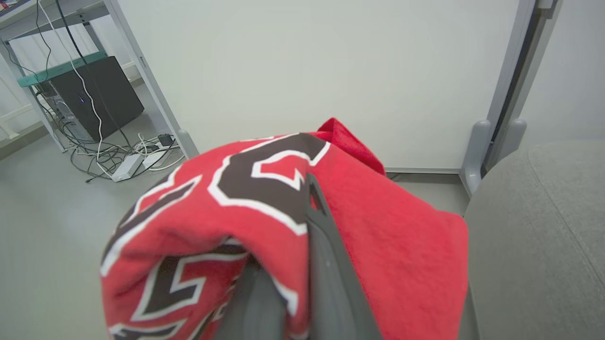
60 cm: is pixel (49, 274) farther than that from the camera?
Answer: yep
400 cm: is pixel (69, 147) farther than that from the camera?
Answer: nope
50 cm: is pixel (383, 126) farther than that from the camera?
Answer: yep
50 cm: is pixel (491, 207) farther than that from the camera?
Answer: nope
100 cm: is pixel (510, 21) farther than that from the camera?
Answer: nope
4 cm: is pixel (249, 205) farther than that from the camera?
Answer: yep
